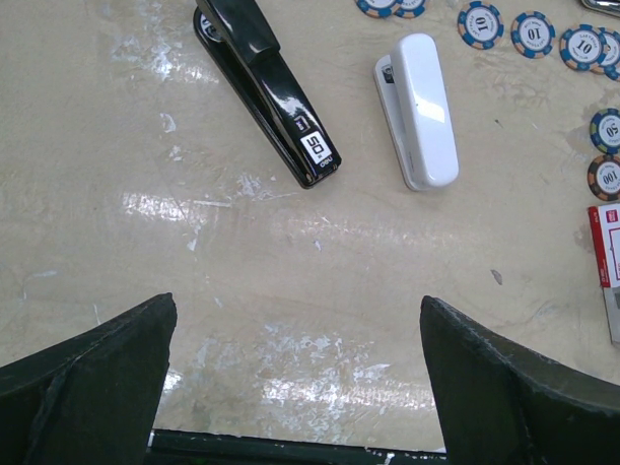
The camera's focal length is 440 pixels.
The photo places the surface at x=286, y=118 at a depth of 282mm.
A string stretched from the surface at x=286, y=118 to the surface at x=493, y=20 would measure 207mm.
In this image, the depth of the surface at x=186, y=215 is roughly 311mm.
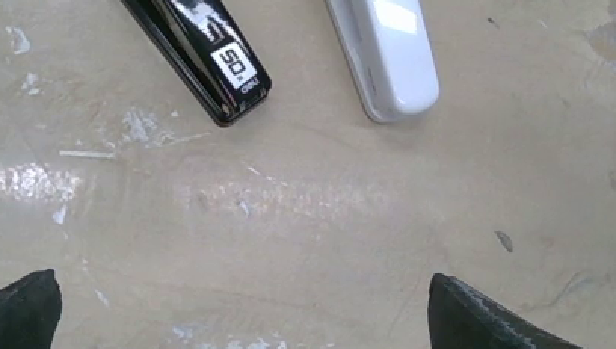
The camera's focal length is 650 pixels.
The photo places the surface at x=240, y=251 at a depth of 328mm.
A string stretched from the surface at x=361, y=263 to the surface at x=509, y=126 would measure 118mm.
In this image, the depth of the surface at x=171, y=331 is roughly 316mm.
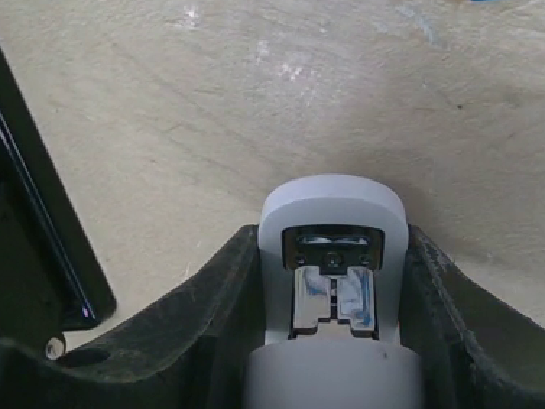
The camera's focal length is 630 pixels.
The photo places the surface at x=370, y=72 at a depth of 135mm.
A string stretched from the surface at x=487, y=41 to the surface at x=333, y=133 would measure 41mm.
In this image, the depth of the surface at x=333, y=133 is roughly 145mm.
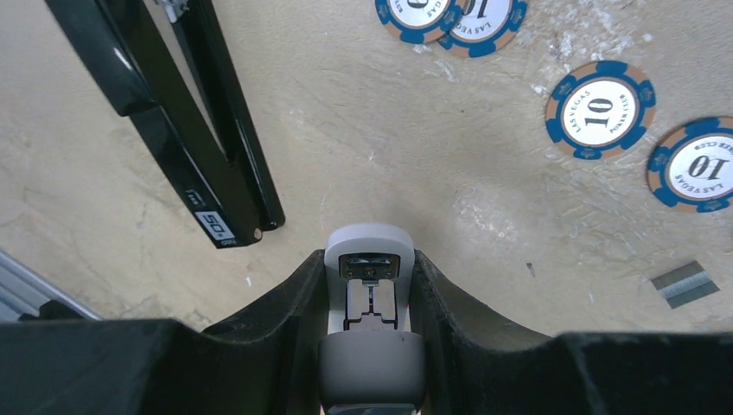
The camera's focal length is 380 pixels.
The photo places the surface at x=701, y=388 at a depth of 30mm.
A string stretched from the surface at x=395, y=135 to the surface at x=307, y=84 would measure 51mm.
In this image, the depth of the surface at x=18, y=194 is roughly 296mm.
